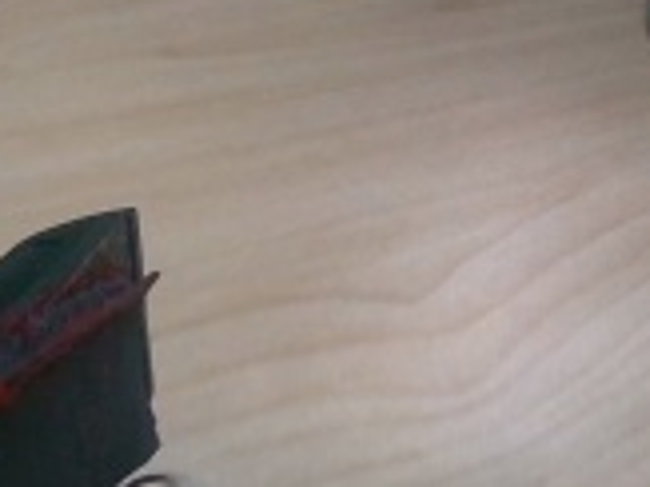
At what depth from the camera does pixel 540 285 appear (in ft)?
0.647

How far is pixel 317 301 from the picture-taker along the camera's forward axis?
190mm

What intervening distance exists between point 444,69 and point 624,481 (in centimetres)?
13.8

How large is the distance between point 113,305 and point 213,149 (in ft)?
0.458

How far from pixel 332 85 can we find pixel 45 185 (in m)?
0.083

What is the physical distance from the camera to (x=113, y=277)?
91 mm

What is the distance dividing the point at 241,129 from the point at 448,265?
0.069m

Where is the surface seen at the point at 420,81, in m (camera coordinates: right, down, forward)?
(0.028, -0.047, 0.251)

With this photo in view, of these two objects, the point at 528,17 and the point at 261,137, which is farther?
the point at 528,17

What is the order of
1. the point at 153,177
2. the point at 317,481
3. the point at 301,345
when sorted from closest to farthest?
the point at 317,481, the point at 301,345, the point at 153,177

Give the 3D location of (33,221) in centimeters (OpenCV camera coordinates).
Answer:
(-6.6, -0.5, 20.4)

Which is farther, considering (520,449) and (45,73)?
(45,73)

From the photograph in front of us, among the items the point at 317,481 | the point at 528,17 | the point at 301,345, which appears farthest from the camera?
the point at 528,17

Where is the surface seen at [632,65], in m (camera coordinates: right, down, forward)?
(0.098, -0.056, 0.266)

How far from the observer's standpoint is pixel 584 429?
0.558 ft

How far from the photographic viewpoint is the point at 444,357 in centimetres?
18.1

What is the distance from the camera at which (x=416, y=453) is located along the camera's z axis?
0.540ft

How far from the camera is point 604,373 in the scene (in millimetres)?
180

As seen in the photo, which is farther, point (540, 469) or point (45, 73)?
point (45, 73)

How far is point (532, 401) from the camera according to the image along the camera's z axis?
0.174 meters

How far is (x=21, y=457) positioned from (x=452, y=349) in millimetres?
122

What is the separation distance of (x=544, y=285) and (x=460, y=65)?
0.089m

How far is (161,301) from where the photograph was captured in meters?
0.189
